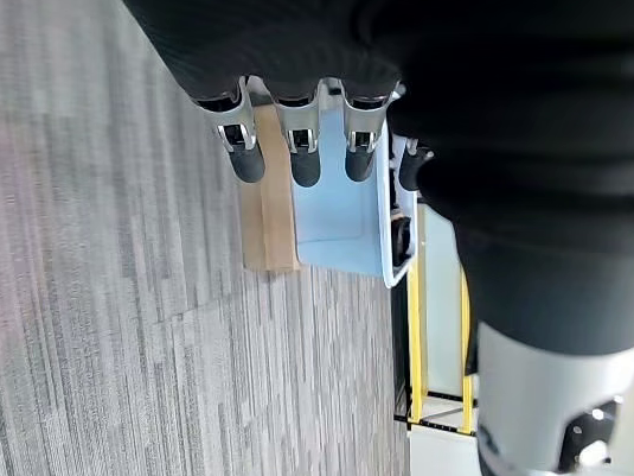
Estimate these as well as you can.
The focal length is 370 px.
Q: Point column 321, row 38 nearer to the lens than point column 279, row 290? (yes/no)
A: Yes
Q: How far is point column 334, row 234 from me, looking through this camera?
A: 81.6 centimeters
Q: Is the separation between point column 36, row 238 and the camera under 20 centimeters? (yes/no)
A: No
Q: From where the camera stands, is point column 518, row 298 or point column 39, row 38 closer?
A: Point column 518, row 298
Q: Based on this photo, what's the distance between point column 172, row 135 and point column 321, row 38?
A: 70.8 centimeters
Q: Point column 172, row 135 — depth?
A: 71.2 centimeters
